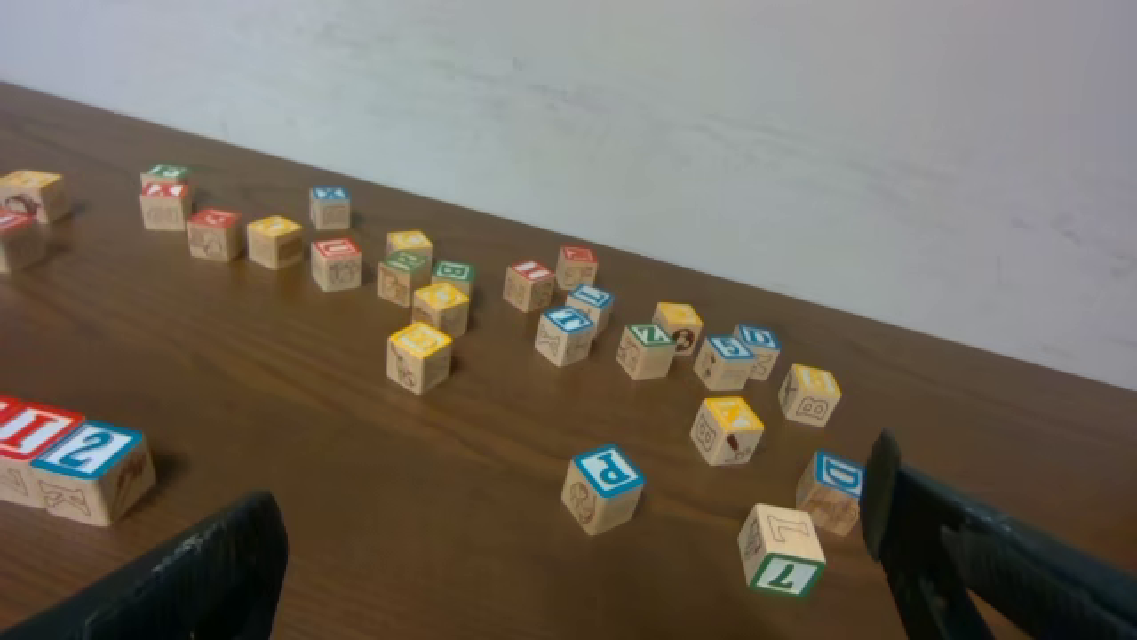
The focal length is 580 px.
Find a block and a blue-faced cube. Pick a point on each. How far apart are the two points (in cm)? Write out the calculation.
Block: at (601, 489), depth: about 28.5 cm
Blue-faced cube: at (93, 473), depth: about 23.8 cm
Gap across the image: about 21.6 cm
Depth gap = 28.5 - 23.8 = 4.7 cm
Straight-line distance = sqrt(gap across the image^2 + depth gap^2) = sqrt(21.6^2 + 4.7^2) = 22.1 cm
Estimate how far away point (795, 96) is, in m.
0.52
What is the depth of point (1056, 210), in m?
0.51
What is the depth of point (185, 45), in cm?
62.7
